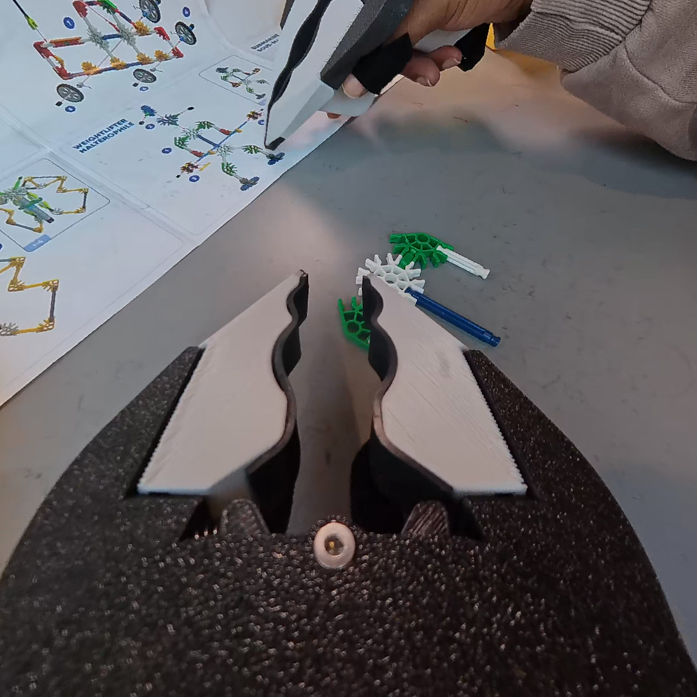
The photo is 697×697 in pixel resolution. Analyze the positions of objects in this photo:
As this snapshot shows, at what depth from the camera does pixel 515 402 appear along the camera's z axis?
8.3cm

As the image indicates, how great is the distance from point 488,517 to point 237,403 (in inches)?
2.09

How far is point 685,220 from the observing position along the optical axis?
0.787 ft

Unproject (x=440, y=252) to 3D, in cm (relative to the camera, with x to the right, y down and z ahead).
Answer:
(5.5, -5.9, 21.1)

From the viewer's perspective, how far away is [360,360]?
0.606 feet

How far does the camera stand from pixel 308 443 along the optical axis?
16.7 centimetres

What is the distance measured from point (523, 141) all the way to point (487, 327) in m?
0.18

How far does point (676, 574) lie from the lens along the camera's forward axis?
154 millimetres

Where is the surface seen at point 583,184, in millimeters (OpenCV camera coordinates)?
(168, -119, 251)

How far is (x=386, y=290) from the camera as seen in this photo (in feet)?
0.40

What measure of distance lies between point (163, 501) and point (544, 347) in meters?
0.19

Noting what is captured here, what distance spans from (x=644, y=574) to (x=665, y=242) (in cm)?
25.6

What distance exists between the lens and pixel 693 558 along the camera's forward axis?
0.16m

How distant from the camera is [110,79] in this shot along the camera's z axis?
0.27 m

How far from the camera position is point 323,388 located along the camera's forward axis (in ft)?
0.58

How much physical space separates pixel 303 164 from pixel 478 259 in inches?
5.42

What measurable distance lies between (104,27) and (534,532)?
1.324 ft

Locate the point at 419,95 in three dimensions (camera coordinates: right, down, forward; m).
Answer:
(0.060, -0.217, 0.289)
